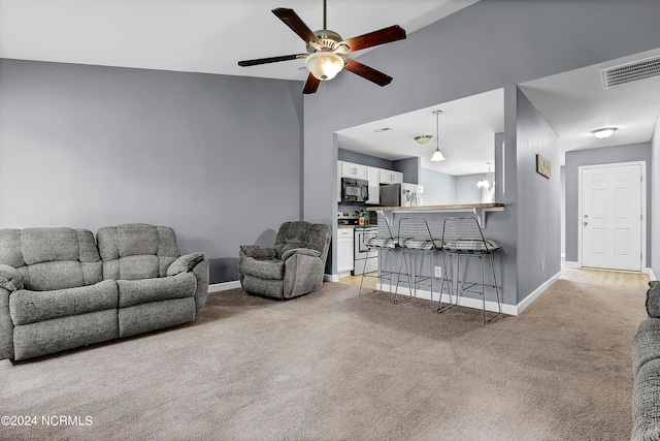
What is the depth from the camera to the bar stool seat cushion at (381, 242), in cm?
390.6
